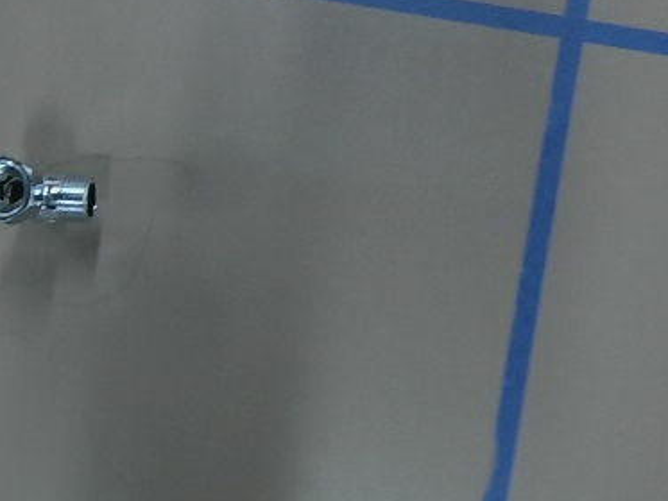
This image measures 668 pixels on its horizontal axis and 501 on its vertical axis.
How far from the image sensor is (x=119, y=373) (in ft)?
1.20

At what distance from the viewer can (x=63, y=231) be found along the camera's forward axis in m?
0.37

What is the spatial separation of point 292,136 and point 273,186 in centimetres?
2.4

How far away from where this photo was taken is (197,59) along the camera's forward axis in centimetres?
36.9

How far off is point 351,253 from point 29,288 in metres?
0.15

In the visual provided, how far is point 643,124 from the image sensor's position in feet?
1.22

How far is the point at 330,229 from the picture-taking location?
0.37 m

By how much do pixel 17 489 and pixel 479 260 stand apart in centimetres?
22.9

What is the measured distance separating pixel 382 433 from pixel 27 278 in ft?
0.57

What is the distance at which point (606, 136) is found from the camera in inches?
14.63

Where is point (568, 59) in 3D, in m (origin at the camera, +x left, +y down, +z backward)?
(-0.104, -0.085, -0.372)

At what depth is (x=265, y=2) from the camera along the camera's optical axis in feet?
1.22

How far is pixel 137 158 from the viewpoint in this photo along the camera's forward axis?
0.37 meters

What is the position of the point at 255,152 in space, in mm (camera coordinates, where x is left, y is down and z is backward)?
(35, -44, -369)

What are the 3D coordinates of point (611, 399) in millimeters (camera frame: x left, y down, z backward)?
(-119, 64, -369)

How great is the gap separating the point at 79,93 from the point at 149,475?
0.572ft

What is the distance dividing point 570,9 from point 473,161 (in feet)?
0.26

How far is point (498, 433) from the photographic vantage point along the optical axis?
36.8cm
